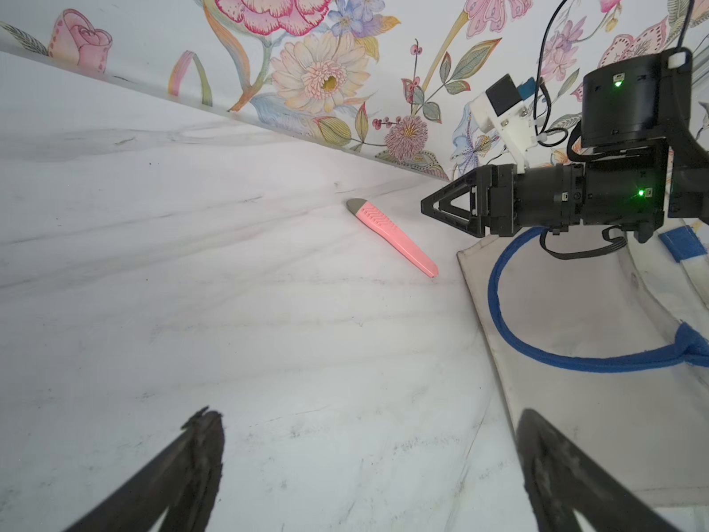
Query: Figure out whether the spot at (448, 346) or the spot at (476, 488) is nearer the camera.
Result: Pretty sure it's the spot at (476, 488).
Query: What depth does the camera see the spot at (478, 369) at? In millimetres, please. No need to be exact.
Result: I'd estimate 369 millimetres.
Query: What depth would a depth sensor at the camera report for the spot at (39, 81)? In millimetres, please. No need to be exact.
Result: 298 millimetres or so.
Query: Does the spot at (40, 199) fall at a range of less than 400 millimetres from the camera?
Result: Yes
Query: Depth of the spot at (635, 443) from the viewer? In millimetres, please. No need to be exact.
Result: Around 261 millimetres.
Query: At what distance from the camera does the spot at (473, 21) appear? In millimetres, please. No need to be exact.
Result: Around 413 millimetres.
